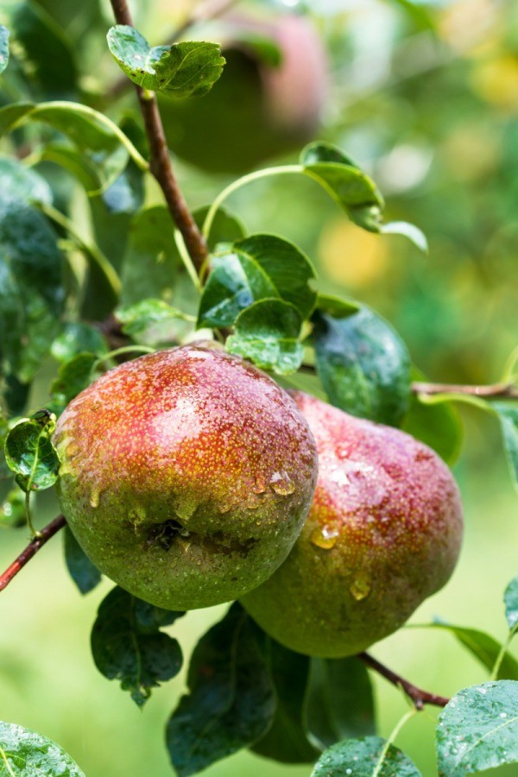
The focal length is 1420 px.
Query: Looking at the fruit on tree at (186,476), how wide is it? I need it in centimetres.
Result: 6.4 cm.
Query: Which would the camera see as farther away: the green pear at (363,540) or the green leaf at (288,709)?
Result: The green leaf.
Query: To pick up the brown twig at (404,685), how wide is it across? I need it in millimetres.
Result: 3 mm.
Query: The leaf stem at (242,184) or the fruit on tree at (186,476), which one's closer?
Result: The fruit on tree.
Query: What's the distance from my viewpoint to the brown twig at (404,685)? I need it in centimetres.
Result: 42.0 cm.
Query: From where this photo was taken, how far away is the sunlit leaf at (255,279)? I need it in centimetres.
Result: 41.6 cm.
